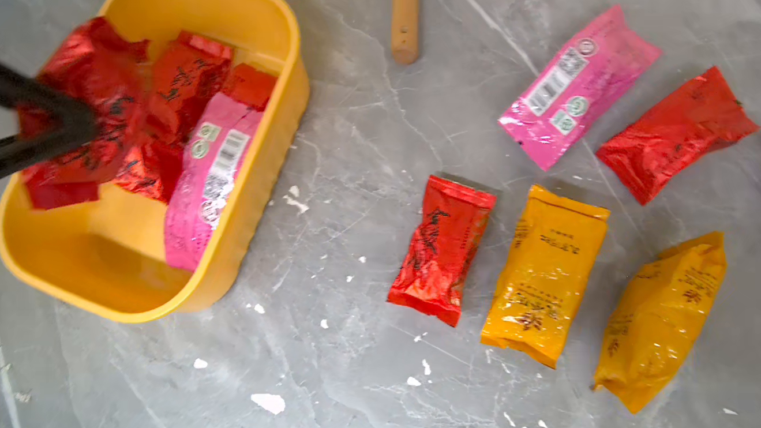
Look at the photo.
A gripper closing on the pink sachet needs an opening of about 5.6 centimetres.
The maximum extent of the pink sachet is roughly 12.7 centimetres.
